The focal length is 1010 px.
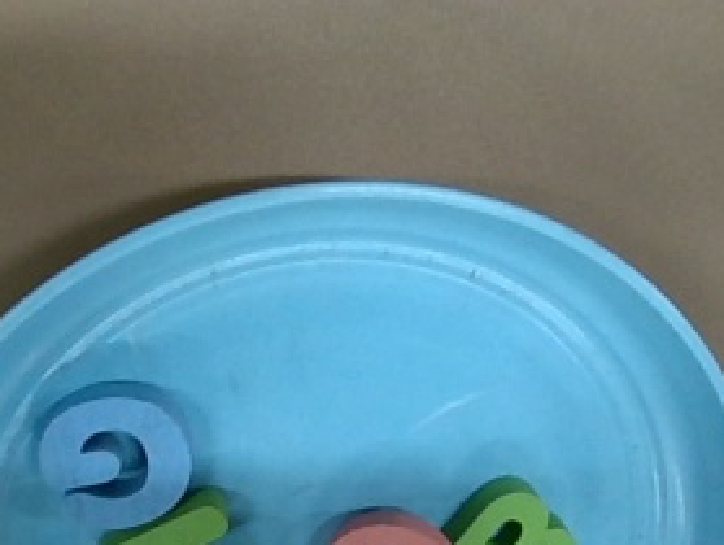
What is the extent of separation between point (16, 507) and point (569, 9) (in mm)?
155

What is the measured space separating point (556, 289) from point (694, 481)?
0.062 meters

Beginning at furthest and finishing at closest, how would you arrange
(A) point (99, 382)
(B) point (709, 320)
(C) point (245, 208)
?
(B) point (709, 320), (A) point (99, 382), (C) point (245, 208)

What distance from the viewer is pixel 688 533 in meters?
0.240

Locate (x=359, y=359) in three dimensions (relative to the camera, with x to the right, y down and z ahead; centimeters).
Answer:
(-0.1, 1.9, 22.1)

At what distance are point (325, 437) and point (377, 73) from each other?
8.0cm

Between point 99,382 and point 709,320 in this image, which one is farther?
point 709,320

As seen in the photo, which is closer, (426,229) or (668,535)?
(426,229)

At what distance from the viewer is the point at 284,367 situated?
0.218m

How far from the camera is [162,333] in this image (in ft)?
0.681

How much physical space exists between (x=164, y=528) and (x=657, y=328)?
0.376 ft

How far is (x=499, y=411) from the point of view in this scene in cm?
23.1

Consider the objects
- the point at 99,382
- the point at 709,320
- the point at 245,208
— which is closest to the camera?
the point at 245,208

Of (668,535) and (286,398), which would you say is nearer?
(286,398)

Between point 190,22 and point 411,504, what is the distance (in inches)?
4.62

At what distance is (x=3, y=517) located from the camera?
21.0 cm

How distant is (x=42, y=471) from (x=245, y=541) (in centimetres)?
4.9

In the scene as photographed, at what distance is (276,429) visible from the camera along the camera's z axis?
22.1 centimetres

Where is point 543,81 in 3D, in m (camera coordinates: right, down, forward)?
(0.038, -0.039, 0.214)

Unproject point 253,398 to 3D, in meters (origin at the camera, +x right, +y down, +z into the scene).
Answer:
(-0.024, 0.028, 0.218)

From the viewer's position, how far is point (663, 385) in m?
0.226

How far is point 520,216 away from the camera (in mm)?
197

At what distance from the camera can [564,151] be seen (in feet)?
0.719
